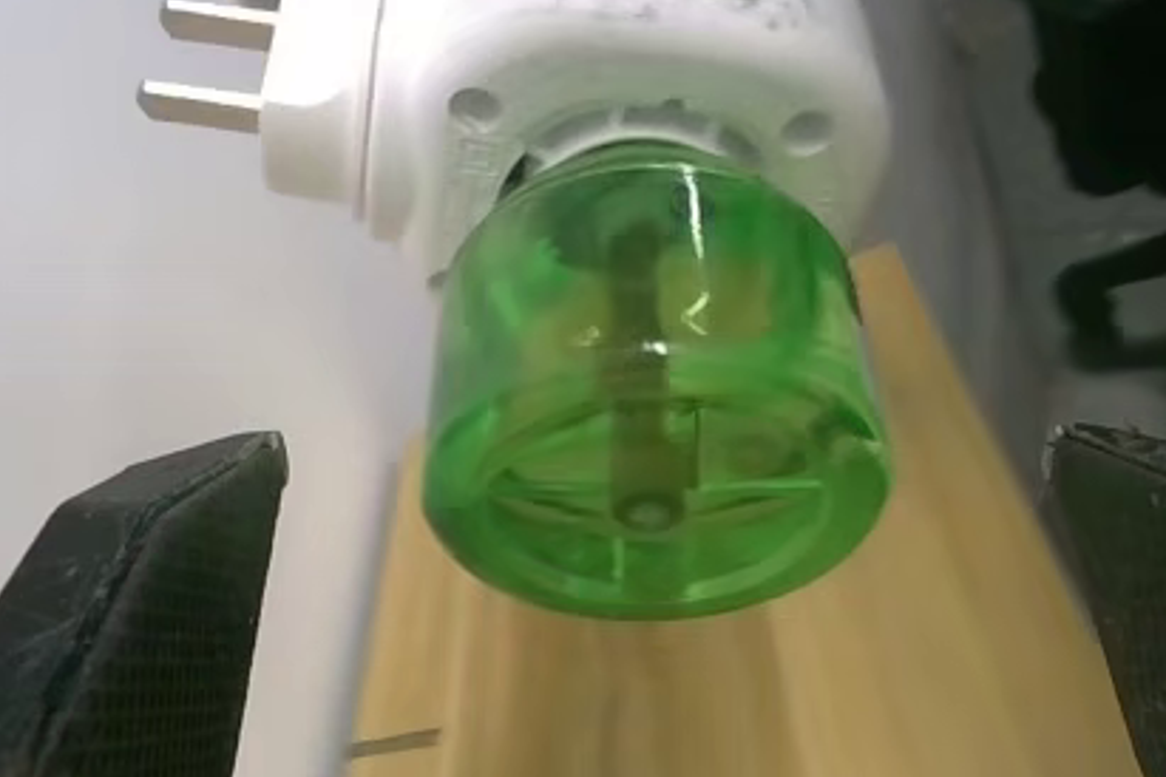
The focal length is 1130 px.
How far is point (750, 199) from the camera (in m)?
0.101
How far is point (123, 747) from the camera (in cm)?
6.8
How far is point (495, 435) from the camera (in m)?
0.094
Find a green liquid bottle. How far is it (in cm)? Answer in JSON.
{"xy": [656, 443], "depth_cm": 9.5}
